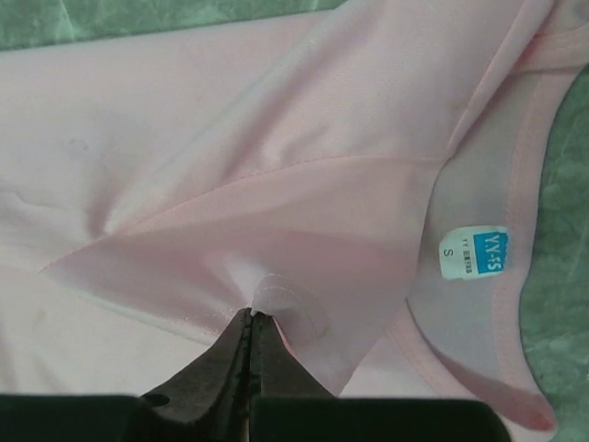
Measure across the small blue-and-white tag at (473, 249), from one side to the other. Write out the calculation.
Real size ~ 2.5 cm
Edge pixels: (473, 227), (473, 278)
Size in pixels = 278 - 227 = 51 px
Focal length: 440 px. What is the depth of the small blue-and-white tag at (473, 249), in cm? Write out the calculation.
Distance from the camera = focal length * real size / size in pixels = 440 * 2.5 / 51 = 21.6 cm
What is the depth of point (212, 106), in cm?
21.4
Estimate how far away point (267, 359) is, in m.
0.097
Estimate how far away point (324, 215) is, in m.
0.204
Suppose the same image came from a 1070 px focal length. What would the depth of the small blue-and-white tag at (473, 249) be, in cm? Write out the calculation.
Distance from the camera = focal length * real size / size in pixels = 1070 * 2.5 / 51 = 52.5 cm
